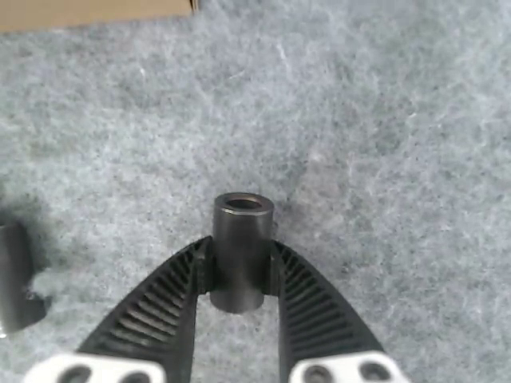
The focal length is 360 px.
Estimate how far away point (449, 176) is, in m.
0.130
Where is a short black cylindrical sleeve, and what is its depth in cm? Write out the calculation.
Location: (243, 231)
Endpoints: (240, 313), (241, 192)
Apparent size = sqrt((241 - 240)^2 + (313 - 192)^2) = 121 px
True size: about 3.9 cm
Depth = focal length * true size / apparent size = 360 * 3.9 / 121 = 11.6 cm
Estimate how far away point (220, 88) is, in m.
0.123
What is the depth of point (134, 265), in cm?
13.1
